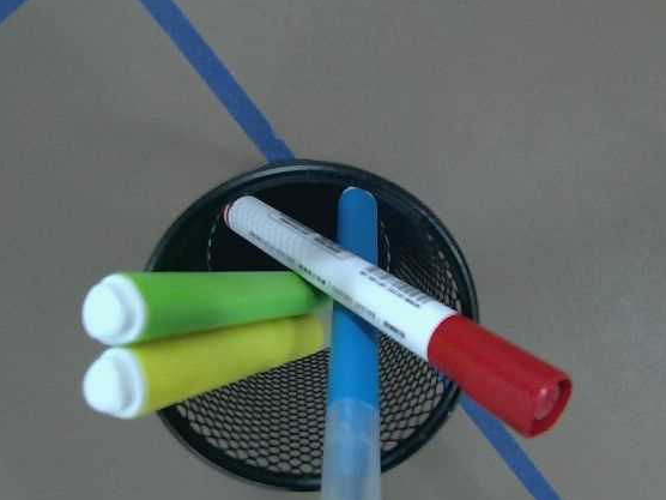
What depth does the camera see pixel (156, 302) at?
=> 0.119 m
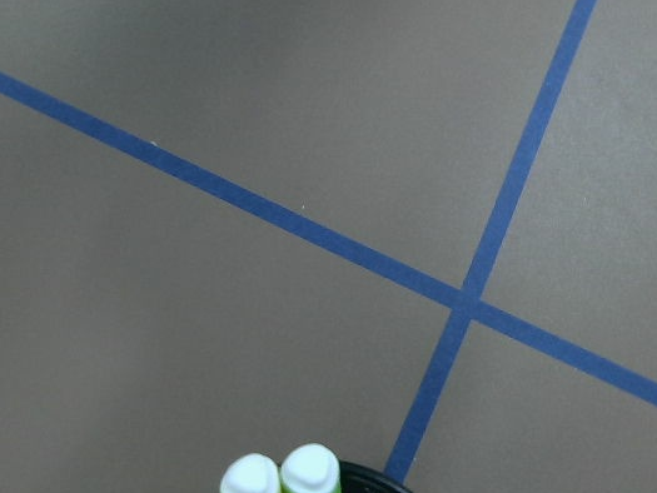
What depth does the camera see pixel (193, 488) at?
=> 0.250 m
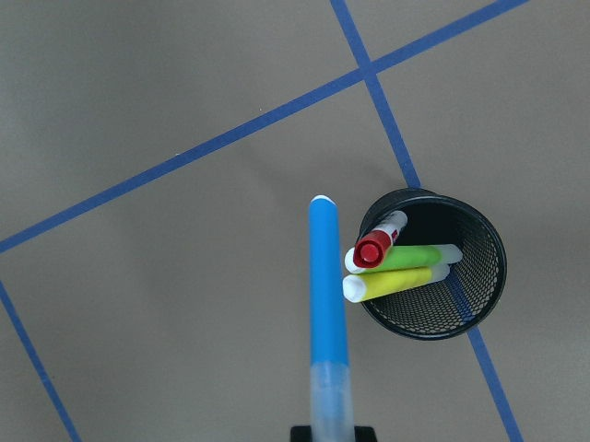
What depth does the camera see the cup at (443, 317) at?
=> 0.281 m
